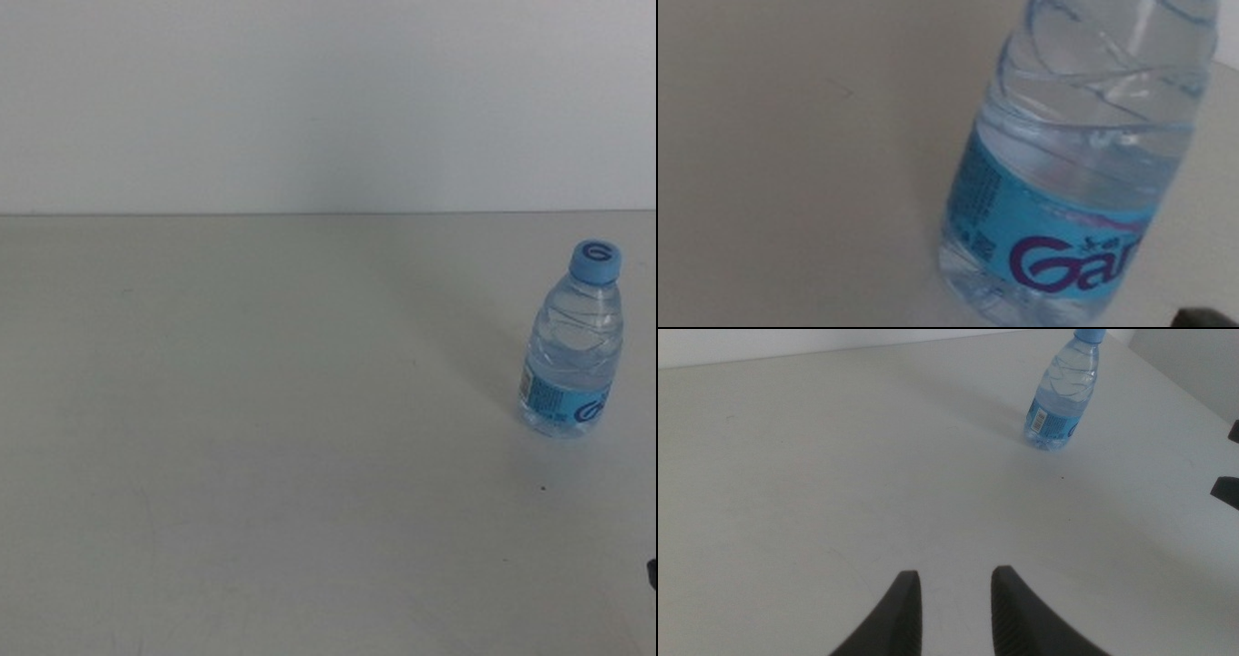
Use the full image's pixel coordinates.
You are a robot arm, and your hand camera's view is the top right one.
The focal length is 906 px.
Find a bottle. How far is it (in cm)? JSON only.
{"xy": [1095, 85], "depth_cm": 26.0}
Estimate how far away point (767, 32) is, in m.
0.464
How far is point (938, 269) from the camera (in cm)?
33.5
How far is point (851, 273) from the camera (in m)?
0.322
